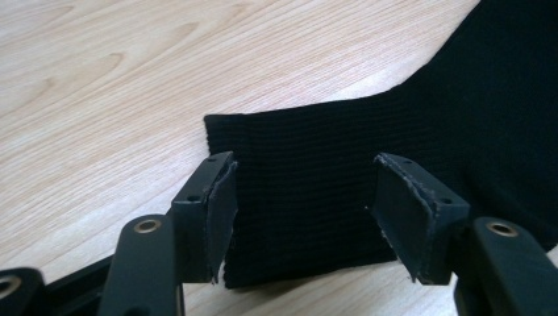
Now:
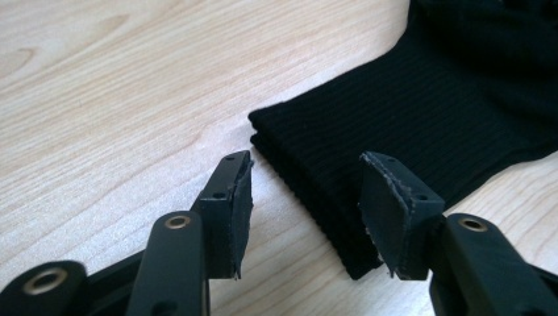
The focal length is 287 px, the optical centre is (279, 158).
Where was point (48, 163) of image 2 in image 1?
[134, 151]
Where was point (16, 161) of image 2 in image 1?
[111, 147]
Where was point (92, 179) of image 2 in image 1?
[170, 166]
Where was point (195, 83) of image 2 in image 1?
[256, 84]
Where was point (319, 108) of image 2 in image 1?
[370, 110]
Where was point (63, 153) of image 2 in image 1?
[146, 142]
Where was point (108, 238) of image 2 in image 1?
hidden
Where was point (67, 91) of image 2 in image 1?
[149, 90]
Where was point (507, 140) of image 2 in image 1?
out of view
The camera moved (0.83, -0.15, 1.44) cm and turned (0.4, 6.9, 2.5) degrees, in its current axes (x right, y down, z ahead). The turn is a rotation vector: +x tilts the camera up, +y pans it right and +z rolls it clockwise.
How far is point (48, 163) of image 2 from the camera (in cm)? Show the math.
In image 1: (134, 151)
Lens distortion: small
With the camera's turn undone = (134, 151) rotated by (-0.4, -6.9, -2.5) degrees = (87, 160)
Parallax in x = 87 - 48 = 39 px
Pixels from centre = 87 - 279 = -192 px
Depth = (focal length * move right - pixels from centre * move ahead) / parallax = (287 * 0.83 - (-192) * 1.44) / 39 = (238.21 - (-276.48)) / 39 = 514.69 / 39 = 13.2 cm
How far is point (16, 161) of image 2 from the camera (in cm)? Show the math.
In image 1: (111, 147)
Lens distortion: small
With the camera's turn undone = (111, 147) rotated by (-0.4, -6.9, -2.5) degrees = (61, 157)
Parallax in x = 61 - 16 = 45 px
Pixels from centre = 61 - 279 = -218 px
Depth = (focal length * move right - pixels from centre * move ahead) / parallax = (287 * 0.83 - (-218) * 1.44) / 45 = (238.21 - (-313.92)) / 45 = 552.13 / 45 = 12.3 cm
